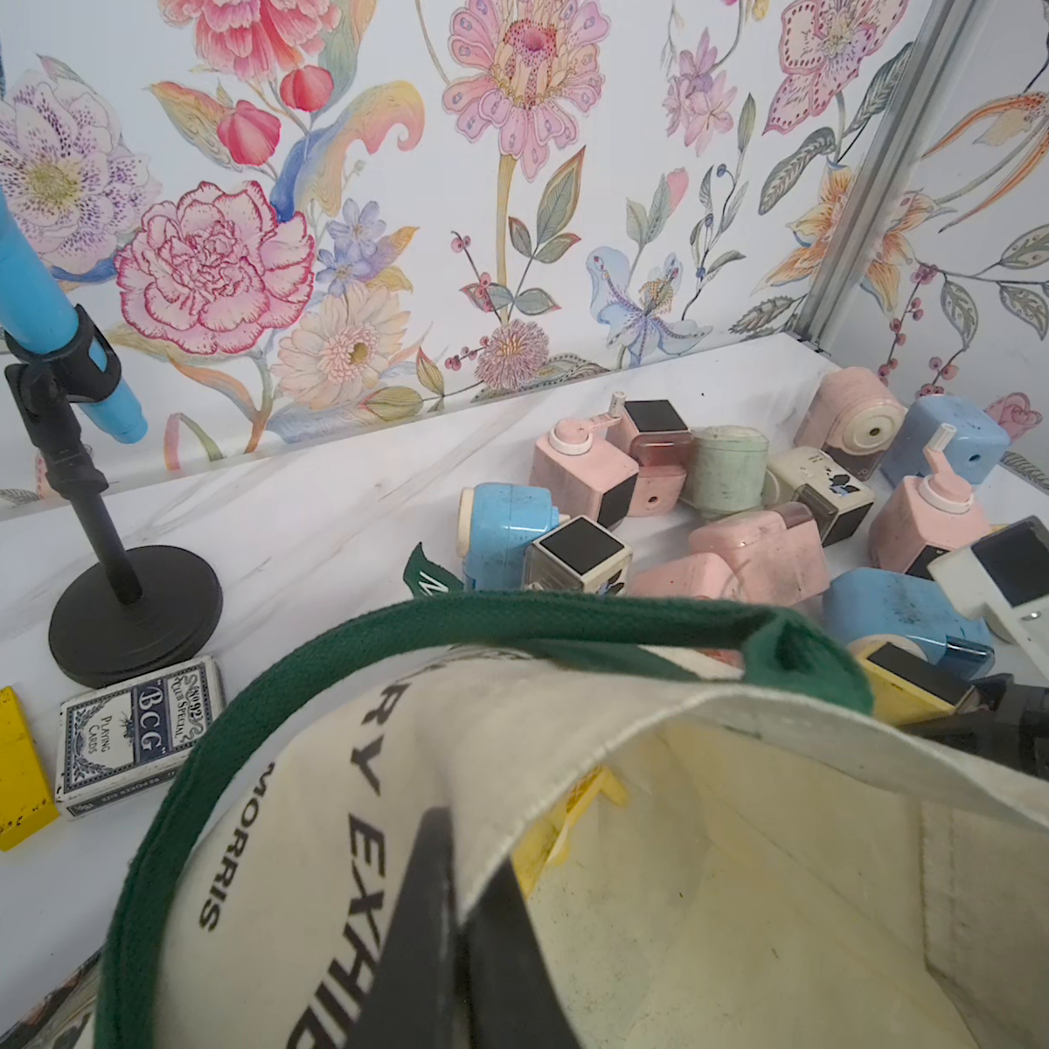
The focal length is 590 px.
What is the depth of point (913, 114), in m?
0.648
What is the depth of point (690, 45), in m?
0.527
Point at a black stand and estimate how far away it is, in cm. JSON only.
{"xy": [135, 614], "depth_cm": 40.2}
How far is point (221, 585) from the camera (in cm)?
44.6
